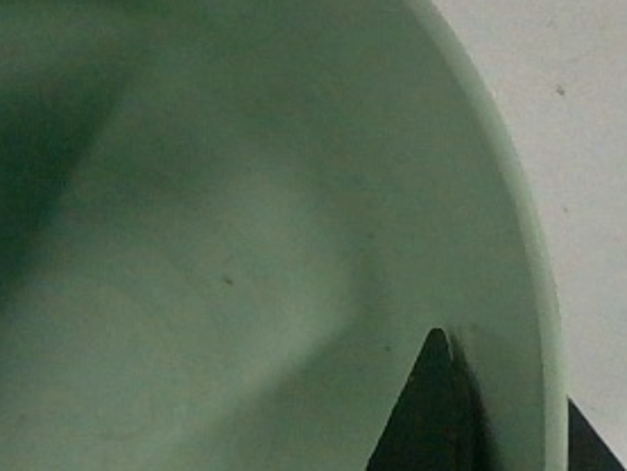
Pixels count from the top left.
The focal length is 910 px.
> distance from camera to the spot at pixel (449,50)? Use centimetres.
Depth: 7.8 centimetres.
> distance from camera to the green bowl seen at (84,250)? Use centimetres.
Depth: 12.0 centimetres.
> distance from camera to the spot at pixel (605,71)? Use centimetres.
Depth: 12.1 centimetres.
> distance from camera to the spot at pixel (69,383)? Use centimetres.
Depth: 12.2 centimetres.
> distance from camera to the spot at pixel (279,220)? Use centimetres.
Depth: 11.6 centimetres.
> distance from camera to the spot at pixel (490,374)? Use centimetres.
Depth: 8.5 centimetres.
